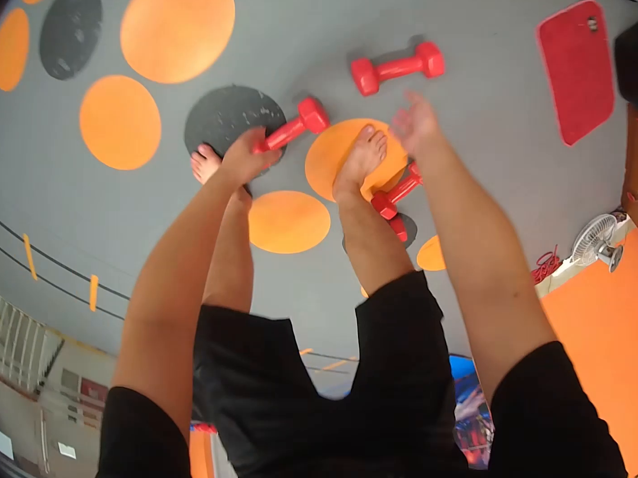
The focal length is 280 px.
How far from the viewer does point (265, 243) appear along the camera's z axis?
97.3 cm

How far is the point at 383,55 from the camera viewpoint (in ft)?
1.75

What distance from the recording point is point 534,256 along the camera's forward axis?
4.142 ft

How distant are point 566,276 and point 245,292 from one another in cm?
211.3

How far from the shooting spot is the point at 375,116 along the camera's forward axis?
0.65 metres

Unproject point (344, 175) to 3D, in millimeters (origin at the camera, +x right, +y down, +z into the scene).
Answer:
(67, -172, 733)

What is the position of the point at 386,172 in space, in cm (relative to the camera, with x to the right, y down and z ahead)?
(21.0, -21.2, 84.1)

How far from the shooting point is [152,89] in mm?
548

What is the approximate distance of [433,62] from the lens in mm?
470

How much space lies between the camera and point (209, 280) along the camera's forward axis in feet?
1.69

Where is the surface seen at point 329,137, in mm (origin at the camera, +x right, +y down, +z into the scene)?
(23, -266, 694)

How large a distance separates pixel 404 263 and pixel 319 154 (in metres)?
0.39

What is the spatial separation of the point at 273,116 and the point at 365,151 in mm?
259

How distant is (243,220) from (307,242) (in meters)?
0.35

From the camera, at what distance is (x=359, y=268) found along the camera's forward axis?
0.57 metres

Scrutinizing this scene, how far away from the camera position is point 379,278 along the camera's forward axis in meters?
0.53
